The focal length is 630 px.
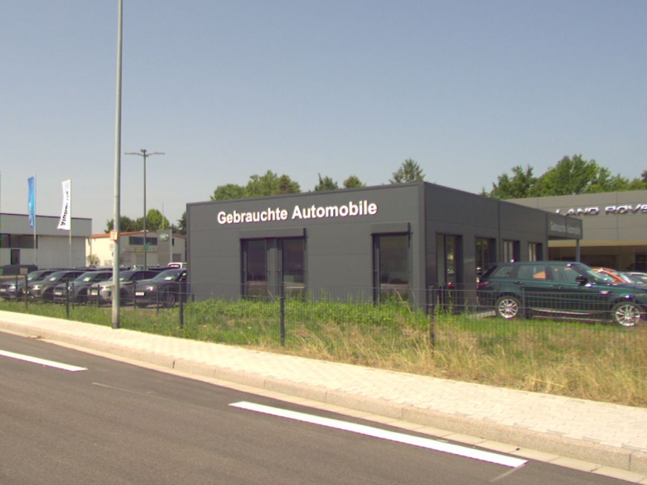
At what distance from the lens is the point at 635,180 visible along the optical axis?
83559 millimetres

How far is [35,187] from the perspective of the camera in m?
41.7

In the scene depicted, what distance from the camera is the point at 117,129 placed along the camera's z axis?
13376 millimetres

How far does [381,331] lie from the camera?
1851 cm

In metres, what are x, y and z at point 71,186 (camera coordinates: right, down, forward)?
(-18.71, -4.09, 44.51)

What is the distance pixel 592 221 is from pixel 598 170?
1634 inches

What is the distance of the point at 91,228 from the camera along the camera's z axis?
7263 centimetres

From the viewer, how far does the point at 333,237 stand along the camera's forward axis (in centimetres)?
2100

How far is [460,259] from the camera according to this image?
2232 cm

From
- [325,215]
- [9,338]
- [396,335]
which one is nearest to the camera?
[9,338]

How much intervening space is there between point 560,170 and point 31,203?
64445 mm

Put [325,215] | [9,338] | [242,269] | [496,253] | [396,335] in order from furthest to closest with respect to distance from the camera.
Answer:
[496,253] → [242,269] → [325,215] → [396,335] → [9,338]

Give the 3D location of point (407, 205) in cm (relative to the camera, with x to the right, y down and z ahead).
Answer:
(243, -108, 1984)

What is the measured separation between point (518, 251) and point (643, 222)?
2201cm

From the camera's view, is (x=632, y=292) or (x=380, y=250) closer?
(x=632, y=292)

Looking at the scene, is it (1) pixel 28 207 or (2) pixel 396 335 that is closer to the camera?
(2) pixel 396 335

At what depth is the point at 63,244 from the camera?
2741 inches

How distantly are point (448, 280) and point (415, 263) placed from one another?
4.35ft

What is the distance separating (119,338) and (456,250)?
13.0 metres

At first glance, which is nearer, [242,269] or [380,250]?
[380,250]

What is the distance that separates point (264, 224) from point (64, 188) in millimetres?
28732

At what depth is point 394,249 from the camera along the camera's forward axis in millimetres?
23932

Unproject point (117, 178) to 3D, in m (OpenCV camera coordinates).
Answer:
(-4.50, -1.37, 13.30)
